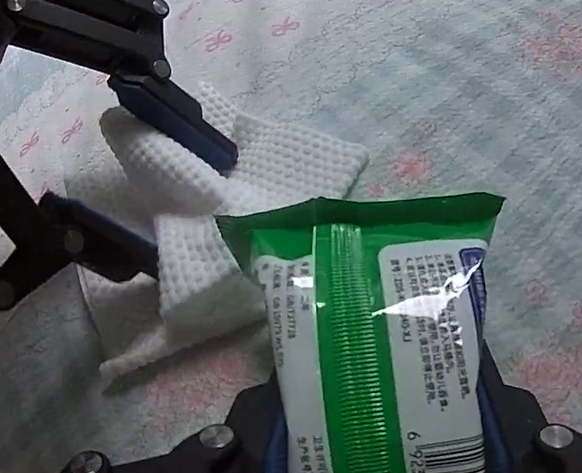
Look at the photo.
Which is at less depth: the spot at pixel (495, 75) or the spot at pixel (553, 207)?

spot at pixel (553, 207)

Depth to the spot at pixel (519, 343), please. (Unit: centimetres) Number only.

11.8

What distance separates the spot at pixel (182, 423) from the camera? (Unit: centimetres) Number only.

13.5

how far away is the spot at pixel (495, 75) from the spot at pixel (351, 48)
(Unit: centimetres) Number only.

6.8

